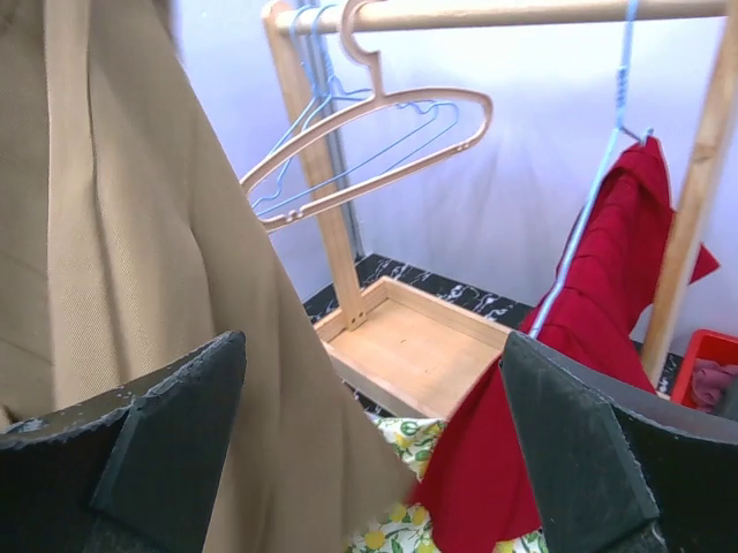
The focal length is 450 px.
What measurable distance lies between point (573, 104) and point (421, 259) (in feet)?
1.59

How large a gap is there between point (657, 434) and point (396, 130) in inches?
35.09

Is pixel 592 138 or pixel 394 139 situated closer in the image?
pixel 592 138

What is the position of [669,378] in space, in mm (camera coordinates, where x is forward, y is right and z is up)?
(708, 469, -154)

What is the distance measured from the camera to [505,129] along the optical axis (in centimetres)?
74.2

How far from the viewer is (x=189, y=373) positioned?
107 mm

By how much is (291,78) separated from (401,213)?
44.6 centimetres

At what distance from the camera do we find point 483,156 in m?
0.80

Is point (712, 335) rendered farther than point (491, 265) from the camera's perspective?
No

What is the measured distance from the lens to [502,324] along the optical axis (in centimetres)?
87.5

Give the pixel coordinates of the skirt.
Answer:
[150,265]

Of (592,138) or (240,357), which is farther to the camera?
(592,138)

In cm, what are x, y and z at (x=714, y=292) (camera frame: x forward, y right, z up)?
(65.9, 50.3, -1.6)

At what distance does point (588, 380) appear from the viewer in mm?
96

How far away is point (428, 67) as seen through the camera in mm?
777

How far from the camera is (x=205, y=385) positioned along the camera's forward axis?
116mm

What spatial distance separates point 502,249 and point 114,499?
863 mm

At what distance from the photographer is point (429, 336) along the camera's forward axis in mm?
862
